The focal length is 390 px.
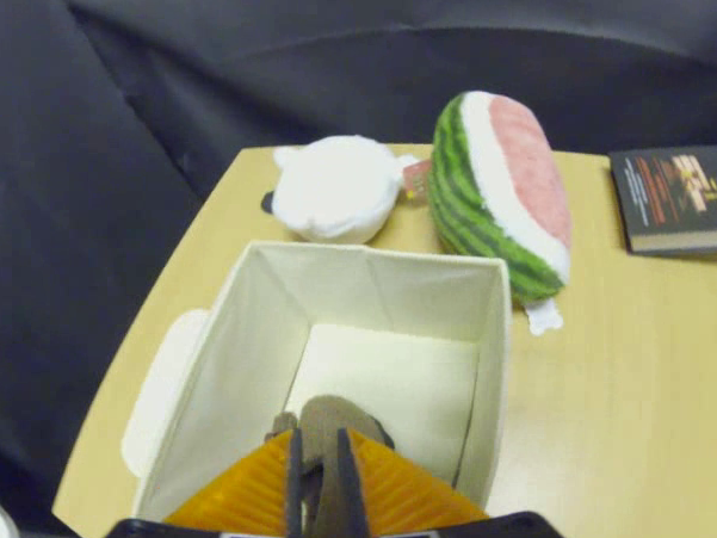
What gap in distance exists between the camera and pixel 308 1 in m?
0.48

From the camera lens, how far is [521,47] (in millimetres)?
475

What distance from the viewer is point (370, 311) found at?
0.34m

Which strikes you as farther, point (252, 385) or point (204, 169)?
point (204, 169)

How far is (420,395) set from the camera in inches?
13.22

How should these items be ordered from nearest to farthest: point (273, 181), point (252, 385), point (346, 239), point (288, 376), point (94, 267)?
point (252, 385) → point (288, 376) → point (346, 239) → point (273, 181) → point (94, 267)

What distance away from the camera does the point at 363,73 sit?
58.9 cm

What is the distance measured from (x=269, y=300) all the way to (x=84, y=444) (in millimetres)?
334

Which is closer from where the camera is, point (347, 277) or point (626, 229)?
point (347, 277)

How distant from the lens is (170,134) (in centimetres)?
76.7

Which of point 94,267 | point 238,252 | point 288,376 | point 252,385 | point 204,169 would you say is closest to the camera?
point 252,385

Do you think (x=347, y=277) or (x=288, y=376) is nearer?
(x=347, y=277)

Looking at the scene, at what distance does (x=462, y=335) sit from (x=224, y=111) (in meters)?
0.69

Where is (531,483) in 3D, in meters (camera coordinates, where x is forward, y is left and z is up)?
(0.265, -0.160, -0.219)

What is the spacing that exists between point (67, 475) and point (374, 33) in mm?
860

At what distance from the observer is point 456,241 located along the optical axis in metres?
0.37

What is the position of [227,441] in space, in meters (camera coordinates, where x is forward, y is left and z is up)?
(0.260, 0.100, -0.157)

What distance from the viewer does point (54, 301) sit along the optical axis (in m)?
0.64

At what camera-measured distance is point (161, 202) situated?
32.42 inches

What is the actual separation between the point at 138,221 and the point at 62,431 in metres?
0.65

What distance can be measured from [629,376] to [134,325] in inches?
23.97

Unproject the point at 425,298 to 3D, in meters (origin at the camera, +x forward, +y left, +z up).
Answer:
(0.301, -0.053, -0.027)

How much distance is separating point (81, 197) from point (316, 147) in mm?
570
